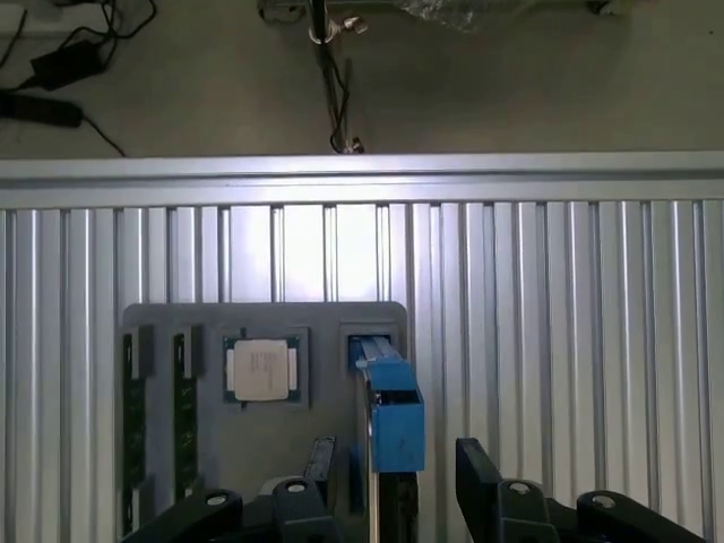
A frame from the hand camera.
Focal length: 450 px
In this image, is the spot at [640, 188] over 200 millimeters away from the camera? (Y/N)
Y.

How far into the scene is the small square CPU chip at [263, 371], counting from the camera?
306 millimeters.

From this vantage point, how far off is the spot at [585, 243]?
334 millimeters.

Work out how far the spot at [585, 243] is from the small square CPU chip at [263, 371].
255 millimeters.

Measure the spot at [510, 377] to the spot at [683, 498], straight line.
158 millimeters.

